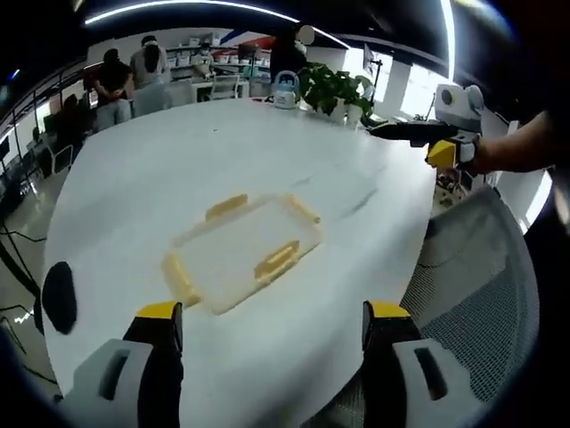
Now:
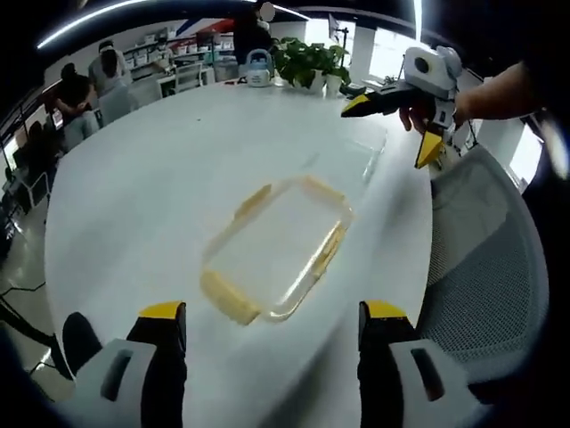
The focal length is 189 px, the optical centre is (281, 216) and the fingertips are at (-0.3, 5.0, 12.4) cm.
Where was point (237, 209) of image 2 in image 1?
[208, 210]
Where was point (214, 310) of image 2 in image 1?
[164, 285]
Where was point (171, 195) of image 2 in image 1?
[168, 190]
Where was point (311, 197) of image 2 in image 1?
[286, 214]
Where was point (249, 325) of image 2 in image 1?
[189, 308]
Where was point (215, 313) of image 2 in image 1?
[165, 290]
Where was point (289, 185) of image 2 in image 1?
[268, 200]
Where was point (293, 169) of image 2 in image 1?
[282, 186]
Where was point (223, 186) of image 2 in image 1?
[212, 191]
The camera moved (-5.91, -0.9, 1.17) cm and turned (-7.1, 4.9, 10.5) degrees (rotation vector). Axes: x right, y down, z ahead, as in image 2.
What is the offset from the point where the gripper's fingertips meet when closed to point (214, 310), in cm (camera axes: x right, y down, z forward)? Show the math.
Same point in image 1: (164, 285)
Lens distortion: too large to triangulate
Depth by eye ≈ 15.0 cm
Right of the camera ≈ -6.2 cm
Down from the camera ≈ 8.6 cm
From the fingertips = (right, down, depth) - fingertips = (-6.2, 8.6, 15.0) - (-0.3, 5.0, 12.4) = (-5.9, 3.6, 2.6) cm
Between the fingers? no
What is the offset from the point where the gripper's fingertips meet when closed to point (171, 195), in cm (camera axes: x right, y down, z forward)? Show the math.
Same point in image 1: (168, 190)
Lens distortion: too large to triangulate
Depth by eye ≈ 24.2 cm
Right of the camera ≈ -16.1 cm
Down from the camera ≈ -3.0 cm
From the fingertips = (right, down, depth) - fingertips = (-16.1, -3.0, 24.2) - (-0.3, 5.0, 12.4) = (-15.8, -8.0, 11.8) cm
Between the fingers? no
